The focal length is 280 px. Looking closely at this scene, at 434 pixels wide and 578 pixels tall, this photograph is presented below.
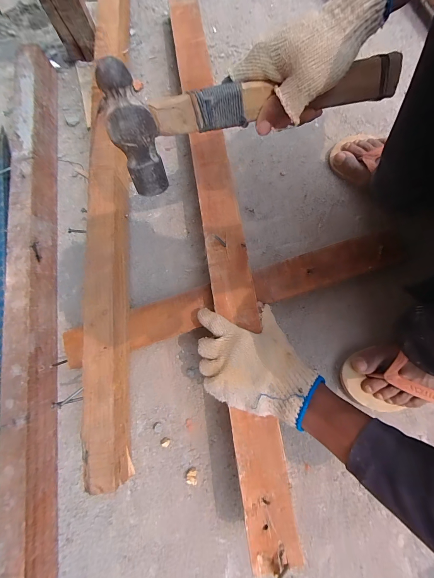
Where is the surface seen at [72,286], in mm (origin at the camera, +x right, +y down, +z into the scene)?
(-225, -8, 451)

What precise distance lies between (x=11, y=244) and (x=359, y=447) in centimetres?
48.6

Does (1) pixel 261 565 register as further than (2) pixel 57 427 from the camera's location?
No

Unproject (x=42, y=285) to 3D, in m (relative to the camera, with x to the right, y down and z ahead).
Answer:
(-0.250, -0.009, 0.416)

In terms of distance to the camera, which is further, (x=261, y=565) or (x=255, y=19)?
(x=255, y=19)

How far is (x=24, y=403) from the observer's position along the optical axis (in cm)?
37.1

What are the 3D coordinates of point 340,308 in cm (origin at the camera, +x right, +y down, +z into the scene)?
(19.4, 2.7, 43.0)

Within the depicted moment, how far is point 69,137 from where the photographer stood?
49.1 centimetres

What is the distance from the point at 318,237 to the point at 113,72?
0.36 meters

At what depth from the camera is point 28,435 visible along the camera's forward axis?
37.0 centimetres

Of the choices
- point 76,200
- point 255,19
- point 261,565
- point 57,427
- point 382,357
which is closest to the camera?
point 261,565

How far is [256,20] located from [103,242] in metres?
0.56

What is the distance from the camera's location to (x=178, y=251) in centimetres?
45.8

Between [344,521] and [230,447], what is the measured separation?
179mm

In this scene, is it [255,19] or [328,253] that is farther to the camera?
[255,19]

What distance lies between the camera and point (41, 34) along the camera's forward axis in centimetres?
52.6

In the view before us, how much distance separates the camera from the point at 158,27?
1.736ft

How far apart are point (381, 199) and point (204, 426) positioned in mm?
425

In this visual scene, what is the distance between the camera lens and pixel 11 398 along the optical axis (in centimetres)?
37.3

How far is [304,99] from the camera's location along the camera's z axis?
233mm

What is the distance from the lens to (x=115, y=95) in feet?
0.71

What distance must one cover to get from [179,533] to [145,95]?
70.1cm

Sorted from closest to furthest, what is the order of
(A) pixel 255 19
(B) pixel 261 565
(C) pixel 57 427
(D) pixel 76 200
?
(B) pixel 261 565 < (C) pixel 57 427 < (D) pixel 76 200 < (A) pixel 255 19
